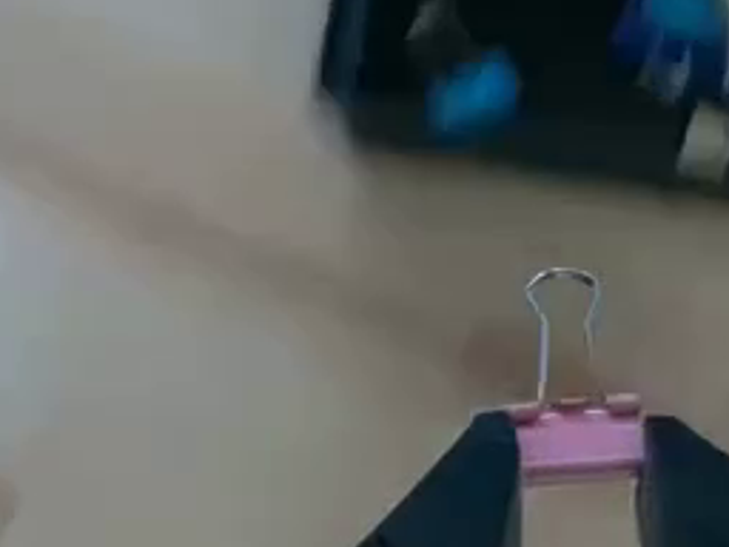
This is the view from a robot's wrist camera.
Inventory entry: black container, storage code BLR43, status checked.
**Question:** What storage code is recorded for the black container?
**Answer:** The recorded storage code is BLR43.

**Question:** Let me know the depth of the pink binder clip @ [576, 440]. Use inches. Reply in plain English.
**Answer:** I'd estimate 4.2 inches.

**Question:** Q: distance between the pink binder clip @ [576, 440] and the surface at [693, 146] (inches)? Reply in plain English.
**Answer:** 3.7 inches

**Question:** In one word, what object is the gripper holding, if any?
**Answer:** Clip

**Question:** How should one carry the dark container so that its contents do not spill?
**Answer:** Keep it level and upright.

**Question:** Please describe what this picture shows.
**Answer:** A dark gripper holds a pink binder clip with a silver wire handle above a pale surface, with a blurred black container of assorted items in the background.

